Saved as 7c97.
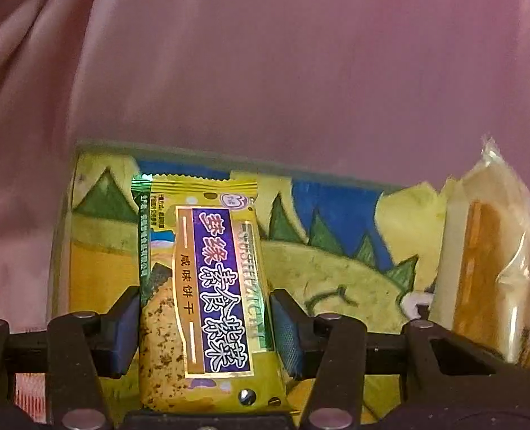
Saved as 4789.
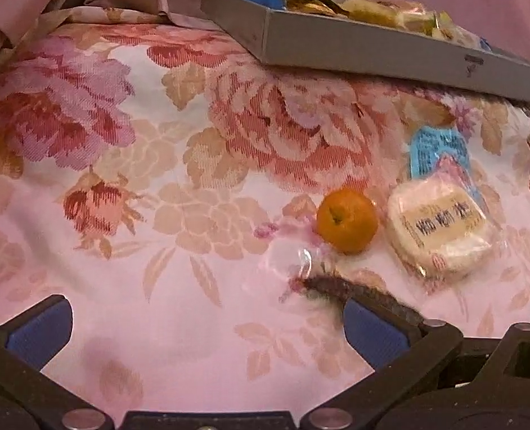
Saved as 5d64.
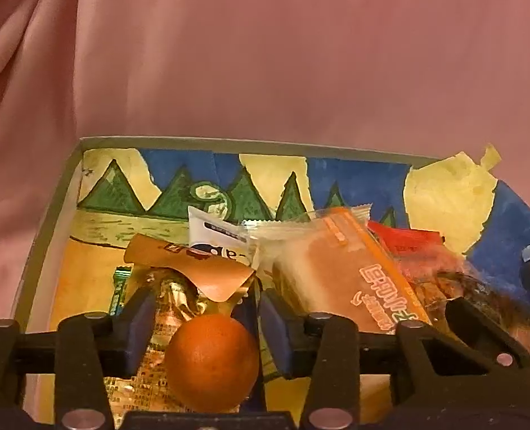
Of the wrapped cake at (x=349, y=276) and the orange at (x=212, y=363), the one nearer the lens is the orange.
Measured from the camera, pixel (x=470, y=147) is 0.397 m away.
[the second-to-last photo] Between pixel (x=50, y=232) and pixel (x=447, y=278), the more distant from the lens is pixel (x=447, y=278).
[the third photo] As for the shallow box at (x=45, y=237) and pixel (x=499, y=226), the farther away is pixel (x=499, y=226).
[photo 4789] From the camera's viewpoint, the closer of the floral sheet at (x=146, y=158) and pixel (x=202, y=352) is pixel (x=202, y=352).
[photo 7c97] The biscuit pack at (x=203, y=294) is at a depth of 0.135 m.
